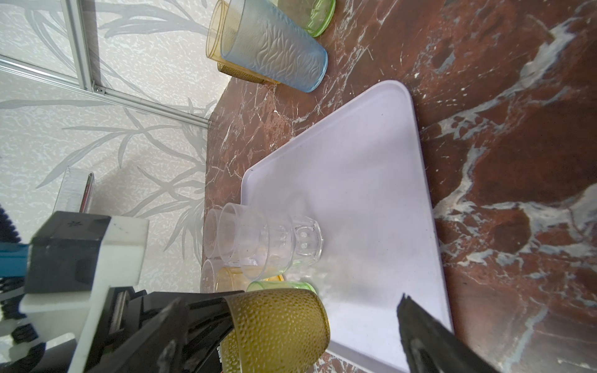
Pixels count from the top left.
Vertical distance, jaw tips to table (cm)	15
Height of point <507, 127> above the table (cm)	0
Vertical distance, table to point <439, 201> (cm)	0
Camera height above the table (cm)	21
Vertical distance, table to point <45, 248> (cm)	24
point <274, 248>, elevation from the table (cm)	9
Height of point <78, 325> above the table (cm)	23
